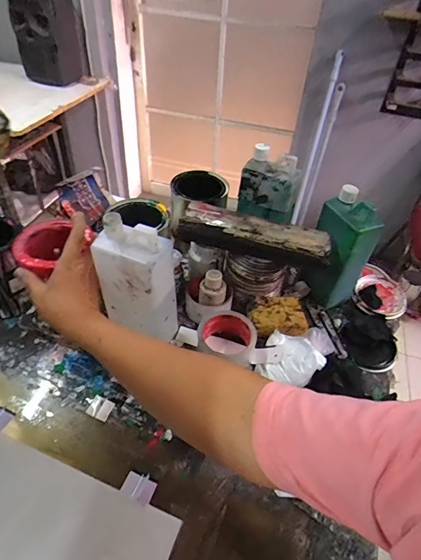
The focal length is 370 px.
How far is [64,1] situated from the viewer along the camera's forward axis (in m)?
1.54

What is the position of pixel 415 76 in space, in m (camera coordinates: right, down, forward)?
(0.800, -0.795, 1.453)

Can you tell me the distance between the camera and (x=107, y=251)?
0.48 m

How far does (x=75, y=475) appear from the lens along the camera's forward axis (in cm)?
47.9

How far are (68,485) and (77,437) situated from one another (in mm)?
61

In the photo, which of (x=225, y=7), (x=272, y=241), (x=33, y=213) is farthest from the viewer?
(x=33, y=213)

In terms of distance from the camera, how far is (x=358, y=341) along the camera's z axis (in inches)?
26.14

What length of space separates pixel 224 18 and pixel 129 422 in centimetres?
184.3

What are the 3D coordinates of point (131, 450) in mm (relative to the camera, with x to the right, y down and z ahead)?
(-108, 233, 510)

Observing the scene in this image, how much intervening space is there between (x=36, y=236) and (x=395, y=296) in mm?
663

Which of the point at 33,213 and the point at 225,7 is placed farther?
the point at 33,213

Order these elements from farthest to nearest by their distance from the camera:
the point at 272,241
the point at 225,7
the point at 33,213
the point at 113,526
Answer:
1. the point at 33,213
2. the point at 225,7
3. the point at 272,241
4. the point at 113,526

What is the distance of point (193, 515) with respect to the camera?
0.46 meters

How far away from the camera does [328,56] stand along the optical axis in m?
1.48

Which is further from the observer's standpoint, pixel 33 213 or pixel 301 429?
pixel 33 213

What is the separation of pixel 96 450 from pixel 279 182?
0.49 meters

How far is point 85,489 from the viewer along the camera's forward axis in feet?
1.55

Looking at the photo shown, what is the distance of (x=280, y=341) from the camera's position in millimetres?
599

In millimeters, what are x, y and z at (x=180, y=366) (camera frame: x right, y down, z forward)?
(-31, 87, 375)

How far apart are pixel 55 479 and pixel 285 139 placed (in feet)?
6.16

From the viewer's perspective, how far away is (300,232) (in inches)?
23.98

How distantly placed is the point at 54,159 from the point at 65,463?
209.5 cm

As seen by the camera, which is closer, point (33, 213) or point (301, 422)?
point (301, 422)
